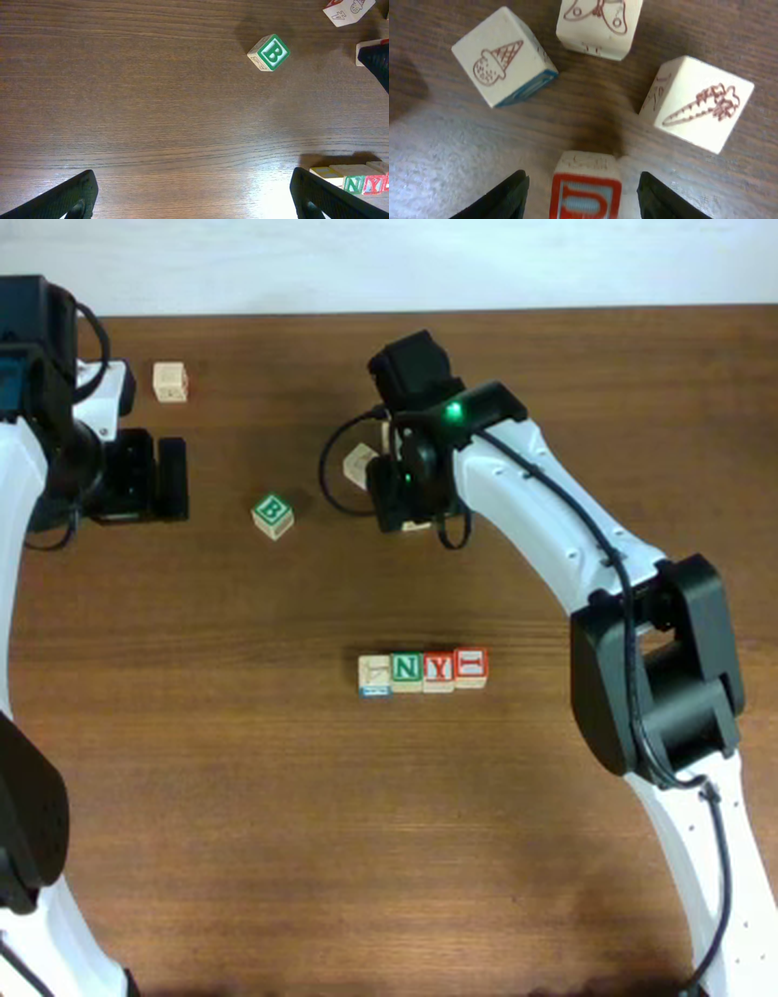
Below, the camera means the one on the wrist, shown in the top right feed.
- Please say if the carrot block at (699,99) is on the left or right of the tool.
- Right
- In the left-right direction, how far is the butterfly block at (598,22) from the fingers, in cm?
- Right 0.7 cm
- To get my fingers lined up with the red-lettered block at (586,188), which way and how far do I move sideways, in cm?
- Right 0.2 cm
